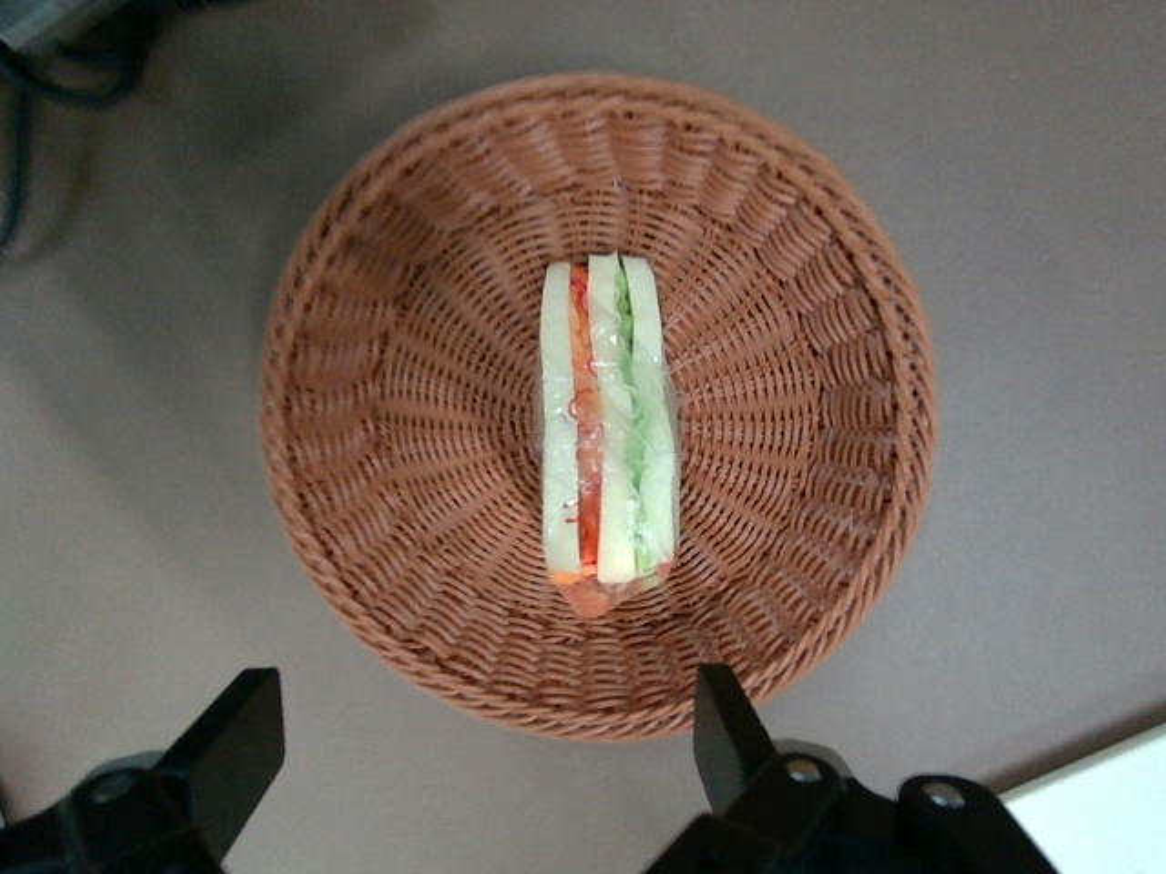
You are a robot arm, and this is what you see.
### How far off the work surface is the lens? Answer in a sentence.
The camera is at 35.5 cm.

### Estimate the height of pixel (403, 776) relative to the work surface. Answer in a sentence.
It's 0.0 cm up.

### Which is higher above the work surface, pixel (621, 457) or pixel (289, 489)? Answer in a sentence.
Pixel (621, 457) is higher.

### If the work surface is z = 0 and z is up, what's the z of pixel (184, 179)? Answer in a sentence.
It's 0.0 cm up.

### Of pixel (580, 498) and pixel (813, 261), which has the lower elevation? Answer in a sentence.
It's pixel (813, 261).

